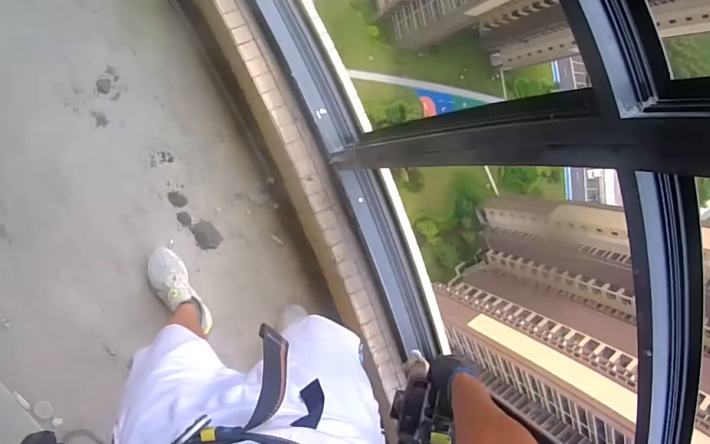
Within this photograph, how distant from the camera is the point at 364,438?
0.541 metres

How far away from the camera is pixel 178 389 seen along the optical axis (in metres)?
0.581

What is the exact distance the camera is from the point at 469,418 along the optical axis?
1.791 ft

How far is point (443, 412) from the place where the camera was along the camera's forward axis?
704 mm

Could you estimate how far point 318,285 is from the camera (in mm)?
1437

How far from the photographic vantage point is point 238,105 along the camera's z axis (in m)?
1.301

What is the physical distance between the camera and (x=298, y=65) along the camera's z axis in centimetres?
112.9

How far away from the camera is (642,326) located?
434 millimetres

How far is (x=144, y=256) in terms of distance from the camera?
1.250m
